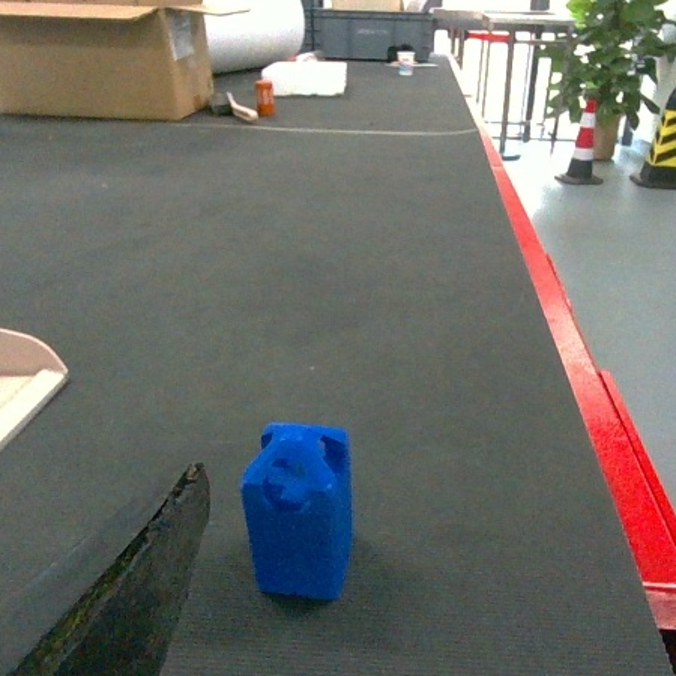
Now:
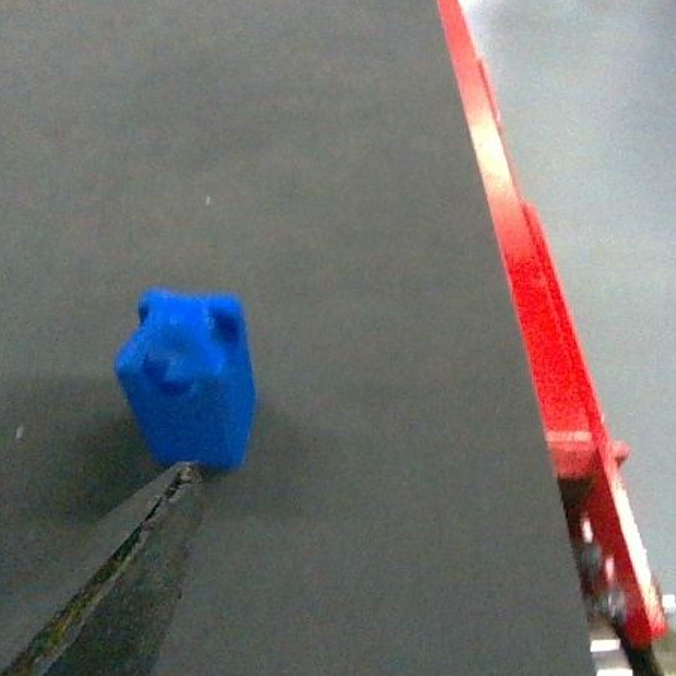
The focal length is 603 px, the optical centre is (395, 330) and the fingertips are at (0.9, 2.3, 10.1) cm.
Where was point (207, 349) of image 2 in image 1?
[320, 468]
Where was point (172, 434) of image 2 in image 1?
[279, 560]
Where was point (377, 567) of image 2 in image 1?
out of view
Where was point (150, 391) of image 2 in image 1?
[267, 509]
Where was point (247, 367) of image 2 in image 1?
[348, 499]
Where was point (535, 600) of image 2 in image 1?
out of view
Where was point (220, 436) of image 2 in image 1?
[321, 560]
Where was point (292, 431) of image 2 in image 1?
[386, 568]
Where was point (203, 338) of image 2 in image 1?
[317, 458]
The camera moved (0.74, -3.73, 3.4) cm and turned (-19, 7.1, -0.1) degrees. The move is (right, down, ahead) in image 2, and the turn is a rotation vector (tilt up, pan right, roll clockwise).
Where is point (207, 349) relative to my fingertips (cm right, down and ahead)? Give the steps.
Same point in image 1: (320, 468)
Lens distortion: small
Without the rotation = (320, 468) rotated by (19, -7.1, 0.1) degrees = (244, 266)
Shift in y = 266 - 349 = -83 px
Pixels from centre = 266 - 330 = -64 px
Depth = (focal length * move down - pixels from centre * move ahead) / shift = (603 * (-3.73) - (-64) * 3.4) / (-83) = (-2249.19 - (-217.6)) / (-83) = -2031.59 / (-83) = 24.5 cm
Right of the camera = (x - centre x) * depth / focal length = (207 - 395) * 24.5 / 603 = -7.6 cm
Down from the camera = (y - centre y) * depth / focal length = (349 - 330) * 24.5 / 603 = 0.8 cm
From the fingertips = (right, down, depth) - fingertips = (-7.6, 0.8, 24.5) - (0.9, 2.3, 10.1) = (-8.5, -1.5, 14.4) cm
Between the fingers? no
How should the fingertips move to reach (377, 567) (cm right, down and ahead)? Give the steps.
Same point in image 1: out of view, so can't triangulate
Depth by eye: about 27.7 cm
Right of the camera = (x - centre x) * depth / focal length = (377 - 395) * 27.7 / 603 = -0.8 cm
Down from the camera = (y - centre y) * depth / focal length = (567 - 330) * 27.7 / 603 = 10.9 cm
From the fingertips = (right, down, depth) - fingertips = (-0.8, 10.9, 27.7) - (0.9, 2.3, 10.1) = (-1.7, 8.6, 17.6) cm
Between the fingers? no
